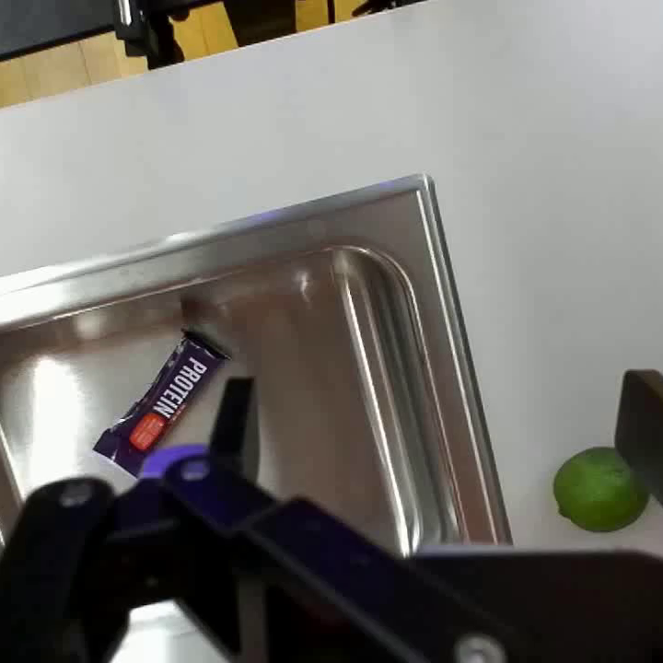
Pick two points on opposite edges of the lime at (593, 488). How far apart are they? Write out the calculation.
Actual size ≈ 7.0 cm
Edges: (570, 458), (623, 527)
Apparent size = √((623 - 570)² + (527 - 458)²) = 87 px
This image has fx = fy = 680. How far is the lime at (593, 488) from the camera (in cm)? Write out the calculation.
Distance = focal length · actual size / apparent size = 680 · 7.0 / 87 = 54.7 cm
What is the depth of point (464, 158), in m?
0.546
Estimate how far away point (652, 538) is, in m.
0.580
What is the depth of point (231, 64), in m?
0.544
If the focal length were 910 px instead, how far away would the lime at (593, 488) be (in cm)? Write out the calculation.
Distance = focal length · actual size / apparent size = 910 · 7.0 / 87 = 73.2 cm
